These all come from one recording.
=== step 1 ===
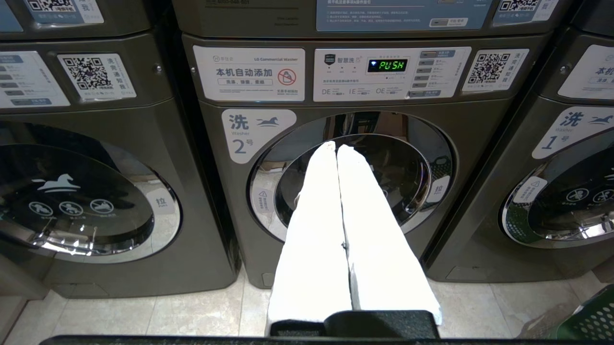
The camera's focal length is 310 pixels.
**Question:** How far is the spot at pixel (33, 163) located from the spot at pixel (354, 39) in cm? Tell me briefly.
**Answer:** Close to 73.9 centimetres.

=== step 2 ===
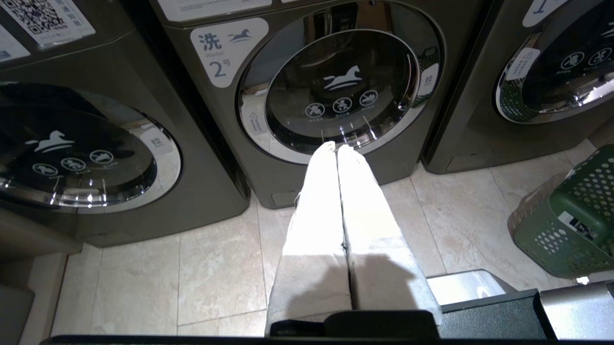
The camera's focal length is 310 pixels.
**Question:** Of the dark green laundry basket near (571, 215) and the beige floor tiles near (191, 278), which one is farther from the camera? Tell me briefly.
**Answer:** I'd go with the beige floor tiles.

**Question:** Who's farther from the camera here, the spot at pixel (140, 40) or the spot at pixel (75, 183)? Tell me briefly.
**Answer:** The spot at pixel (75, 183) is deeper.

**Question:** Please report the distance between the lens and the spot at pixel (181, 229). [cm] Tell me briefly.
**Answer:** Around 127.0 centimetres.

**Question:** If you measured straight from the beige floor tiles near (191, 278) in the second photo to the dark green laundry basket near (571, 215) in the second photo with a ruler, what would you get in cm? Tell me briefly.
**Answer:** 128.1 centimetres

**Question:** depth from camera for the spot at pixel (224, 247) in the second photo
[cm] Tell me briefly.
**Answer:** Depth: 125.7 centimetres.

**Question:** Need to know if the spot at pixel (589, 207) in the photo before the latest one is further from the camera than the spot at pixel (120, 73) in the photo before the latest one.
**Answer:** Yes

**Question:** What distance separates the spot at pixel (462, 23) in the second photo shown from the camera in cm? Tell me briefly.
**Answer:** Roughly 70.3 centimetres.

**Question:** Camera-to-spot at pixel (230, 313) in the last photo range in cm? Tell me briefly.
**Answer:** Maybe 114.1 centimetres.

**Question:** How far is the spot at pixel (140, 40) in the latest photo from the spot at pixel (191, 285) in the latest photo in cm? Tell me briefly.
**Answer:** 91.8 centimetres or so.

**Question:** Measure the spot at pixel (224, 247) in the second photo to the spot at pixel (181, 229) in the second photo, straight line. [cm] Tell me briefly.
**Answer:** Straight line: 19.0 centimetres.

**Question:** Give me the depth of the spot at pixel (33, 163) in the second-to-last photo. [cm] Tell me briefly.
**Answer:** 69.4 centimetres, roughly.

